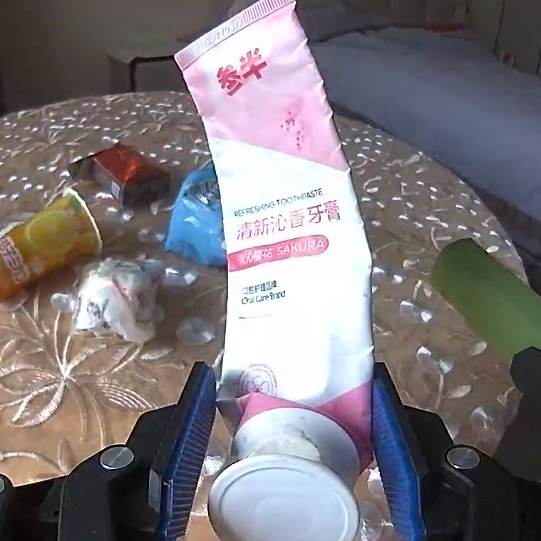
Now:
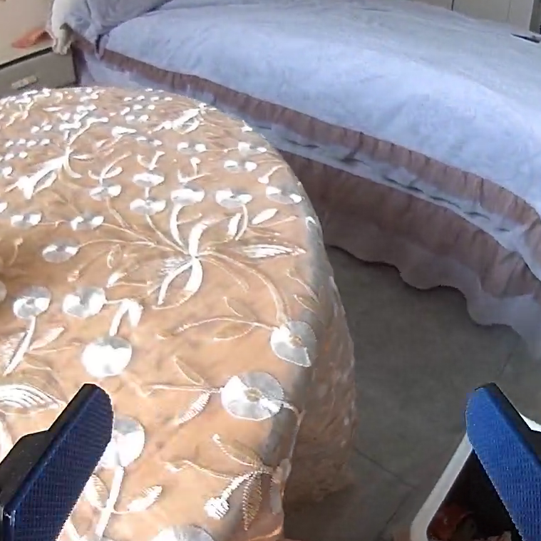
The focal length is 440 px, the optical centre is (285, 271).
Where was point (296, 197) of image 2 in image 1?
[509, 243]
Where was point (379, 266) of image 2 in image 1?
hidden
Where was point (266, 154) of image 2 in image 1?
[480, 206]
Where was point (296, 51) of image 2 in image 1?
[460, 116]
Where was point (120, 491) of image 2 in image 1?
[445, 385]
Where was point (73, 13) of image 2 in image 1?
hidden
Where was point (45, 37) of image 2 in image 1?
hidden
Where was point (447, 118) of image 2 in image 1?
out of view
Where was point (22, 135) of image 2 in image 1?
hidden
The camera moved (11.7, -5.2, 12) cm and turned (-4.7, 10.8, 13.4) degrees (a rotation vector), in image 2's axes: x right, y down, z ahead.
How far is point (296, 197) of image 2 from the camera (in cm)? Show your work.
Same point in image 1: (509, 243)
Lens distortion: too large to triangulate
Estimated depth ~ 29.4 cm
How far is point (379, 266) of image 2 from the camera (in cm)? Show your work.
Same point in image 1: hidden, so can't triangulate
Estimated depth ~ 107.3 cm
